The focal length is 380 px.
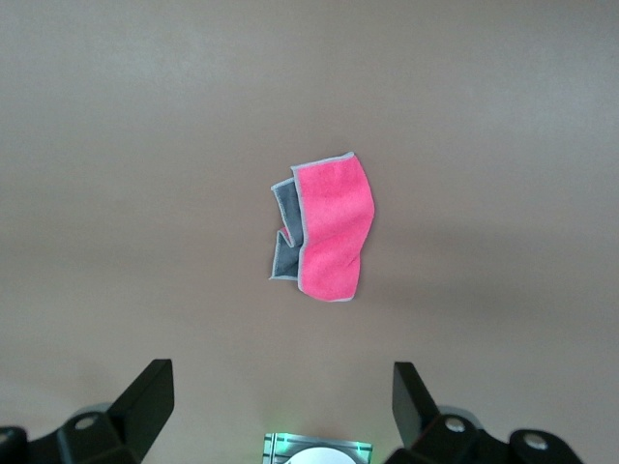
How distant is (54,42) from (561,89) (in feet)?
2.255

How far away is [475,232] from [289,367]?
371 mm

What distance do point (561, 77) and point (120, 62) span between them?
59.7 cm

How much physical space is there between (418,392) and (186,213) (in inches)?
19.68

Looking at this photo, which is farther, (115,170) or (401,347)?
(401,347)

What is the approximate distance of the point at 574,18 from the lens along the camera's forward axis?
1.570 ft

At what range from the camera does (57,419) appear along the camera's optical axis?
674 millimetres

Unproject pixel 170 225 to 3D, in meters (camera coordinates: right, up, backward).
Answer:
(-0.214, 0.012, -0.567)

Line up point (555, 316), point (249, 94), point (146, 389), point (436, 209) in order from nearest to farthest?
point (146, 389) < point (249, 94) < point (436, 209) < point (555, 316)

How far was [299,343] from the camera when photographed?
619 mm

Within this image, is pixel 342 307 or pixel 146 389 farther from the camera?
pixel 342 307

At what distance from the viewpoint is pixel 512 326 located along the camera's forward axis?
23.67 inches

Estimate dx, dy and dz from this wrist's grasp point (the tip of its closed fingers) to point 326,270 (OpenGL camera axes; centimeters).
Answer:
(3.3, 0.4, -40.7)

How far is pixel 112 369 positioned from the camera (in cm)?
64.1

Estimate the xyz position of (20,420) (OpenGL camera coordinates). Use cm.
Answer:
(-53.1, -34.2, -67.8)

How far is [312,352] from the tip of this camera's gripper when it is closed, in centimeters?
47.9

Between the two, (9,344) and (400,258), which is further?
(9,344)

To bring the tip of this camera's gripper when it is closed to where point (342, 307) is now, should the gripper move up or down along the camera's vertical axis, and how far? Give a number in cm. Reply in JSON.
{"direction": "down", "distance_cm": 5.9}

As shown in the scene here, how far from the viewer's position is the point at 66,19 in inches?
19.35

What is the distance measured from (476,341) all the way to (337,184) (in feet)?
1.141

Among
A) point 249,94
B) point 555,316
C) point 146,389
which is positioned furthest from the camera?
point 555,316

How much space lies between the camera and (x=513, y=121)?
51.5 cm

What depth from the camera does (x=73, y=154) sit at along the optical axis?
540 mm

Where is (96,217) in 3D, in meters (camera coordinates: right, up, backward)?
(-0.329, 0.025, -0.566)

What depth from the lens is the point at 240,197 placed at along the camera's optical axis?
554 mm

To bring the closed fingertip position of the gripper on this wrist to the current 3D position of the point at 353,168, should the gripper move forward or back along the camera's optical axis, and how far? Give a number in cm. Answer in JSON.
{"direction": "forward", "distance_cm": 37.3}

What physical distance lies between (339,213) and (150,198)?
0.283 m
